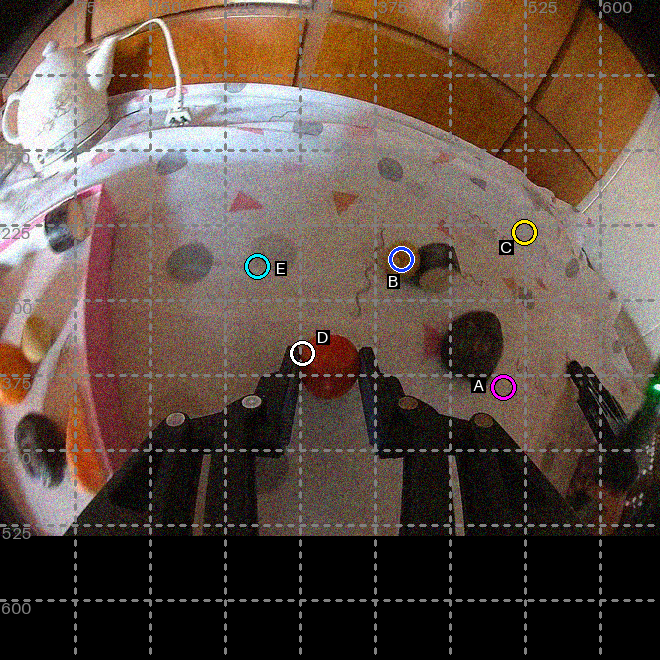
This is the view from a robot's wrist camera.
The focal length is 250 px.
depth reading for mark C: 0.26 meters
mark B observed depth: 0.17 meters
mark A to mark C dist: 0.22 meters
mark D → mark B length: 0.09 meters
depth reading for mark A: 0.15 meters
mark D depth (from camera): 0.11 meters
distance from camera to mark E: 0.15 meters
